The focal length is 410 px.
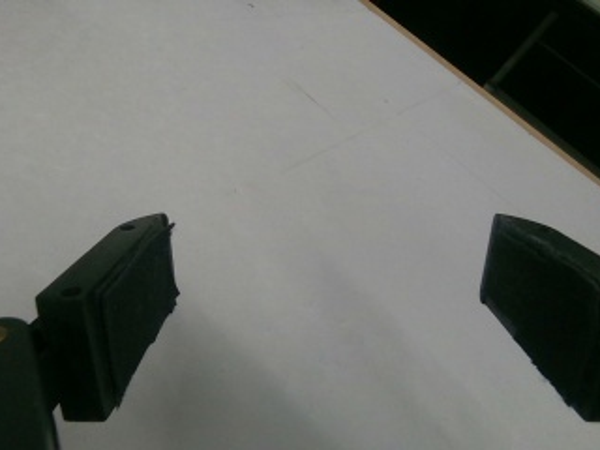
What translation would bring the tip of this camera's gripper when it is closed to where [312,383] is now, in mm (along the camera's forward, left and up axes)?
(16, 4, -43)

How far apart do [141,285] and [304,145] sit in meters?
0.15

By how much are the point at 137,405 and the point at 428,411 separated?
9.5cm

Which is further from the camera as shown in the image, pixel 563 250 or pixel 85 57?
pixel 85 57

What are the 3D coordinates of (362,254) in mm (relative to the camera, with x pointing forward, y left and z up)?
(176, -27, -13)

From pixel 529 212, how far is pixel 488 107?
14.4 cm

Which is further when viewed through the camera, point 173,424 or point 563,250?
point 173,424

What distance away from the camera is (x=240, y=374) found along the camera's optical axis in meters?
0.12

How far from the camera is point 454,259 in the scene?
0.20 meters

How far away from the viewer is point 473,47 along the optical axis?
141.3cm

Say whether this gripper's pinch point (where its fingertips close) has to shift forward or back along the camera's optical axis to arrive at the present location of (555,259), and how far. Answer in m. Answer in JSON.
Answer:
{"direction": "back", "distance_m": 0.034}

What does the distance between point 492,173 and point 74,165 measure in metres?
0.26

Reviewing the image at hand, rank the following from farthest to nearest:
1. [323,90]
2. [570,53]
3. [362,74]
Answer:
1. [570,53]
2. [362,74]
3. [323,90]

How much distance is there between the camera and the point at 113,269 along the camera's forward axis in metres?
0.07

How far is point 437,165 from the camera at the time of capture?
258mm

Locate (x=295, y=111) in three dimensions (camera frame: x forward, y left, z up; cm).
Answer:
(22.7, 0.3, 6.3)

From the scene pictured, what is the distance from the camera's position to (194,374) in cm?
11.5

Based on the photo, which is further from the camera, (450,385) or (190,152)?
(190,152)

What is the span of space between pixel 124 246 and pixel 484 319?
0.532 ft

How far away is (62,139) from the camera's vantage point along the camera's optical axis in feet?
0.48

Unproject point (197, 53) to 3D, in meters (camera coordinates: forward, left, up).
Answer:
(0.224, 0.056, 0.095)

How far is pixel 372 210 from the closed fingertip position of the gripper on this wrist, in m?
0.09

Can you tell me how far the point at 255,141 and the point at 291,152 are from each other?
0.061 ft

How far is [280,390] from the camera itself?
0.401ft

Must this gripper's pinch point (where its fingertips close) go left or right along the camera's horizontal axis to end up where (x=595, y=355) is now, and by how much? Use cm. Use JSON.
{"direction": "right", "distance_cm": 4.3}

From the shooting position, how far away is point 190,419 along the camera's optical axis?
0.351 ft

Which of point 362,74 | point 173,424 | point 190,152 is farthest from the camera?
point 362,74
